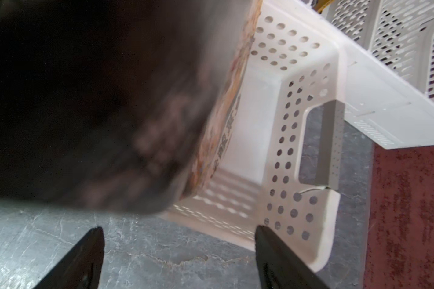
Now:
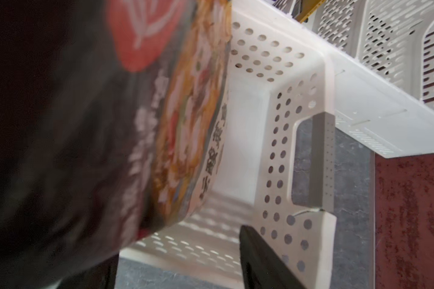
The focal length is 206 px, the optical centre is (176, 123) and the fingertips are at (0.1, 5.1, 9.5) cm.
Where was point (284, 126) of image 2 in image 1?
[294, 112]
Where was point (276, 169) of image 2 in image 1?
[284, 152]
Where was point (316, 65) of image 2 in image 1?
[330, 55]
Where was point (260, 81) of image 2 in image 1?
[273, 68]
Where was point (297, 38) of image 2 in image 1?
[315, 28]
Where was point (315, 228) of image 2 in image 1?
[320, 203]
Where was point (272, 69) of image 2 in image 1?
[287, 58]
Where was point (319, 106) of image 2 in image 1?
[330, 94]
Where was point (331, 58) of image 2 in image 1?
[345, 49]
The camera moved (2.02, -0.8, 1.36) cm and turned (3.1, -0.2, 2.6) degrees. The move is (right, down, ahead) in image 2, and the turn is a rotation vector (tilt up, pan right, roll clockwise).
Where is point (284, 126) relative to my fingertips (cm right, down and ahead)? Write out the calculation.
Same point in image 1: (294, 112)
Lens distortion: small, but non-square pixels can throw off triangulation
Depth ~ 22.9 cm
Right of the camera = (x - centre x) * depth / focal length = (284 - 176) * 22.9 / 206 = 12.0 cm
Down from the camera = (y - centre y) * depth / focal length = (126 - 123) * 22.9 / 206 = 0.3 cm
From the fingertips = (right, down, depth) - fingertips = (12.0, 0.3, 22.9) - (0.1, 5.1, 9.5) = (11.9, -4.8, 13.4) cm
Would closing now pinch that exact spot? no
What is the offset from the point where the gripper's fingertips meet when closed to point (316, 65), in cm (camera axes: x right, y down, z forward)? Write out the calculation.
Same point in image 1: (330, 55)
Lens distortion: small
Corrected for the turn = (330, 55) rotated by (-3.1, 0.2, -2.6) degrees = (326, 60)
Parallax in x = 326 - 316 = 10 px
Pixels from centre = 326 - 176 = 150 px
Depth = (focal length * move right - pixels from centre * move ahead) / parallax = (206 * 2.02 - 150 * 1.36) / 10 = (416.12 - 204) / 10 = 212.12 / 10 = 21.2 cm
Right of the camera ~ 14.5 cm
Down from the camera ~ -5.6 cm
From the fingertips = (right, down, depth) - fingertips = (14.5, -5.6, 21.2) - (0.1, 5.1, 9.5) = (14.4, -10.7, 11.7) cm
Would closing now pinch that exact spot? no
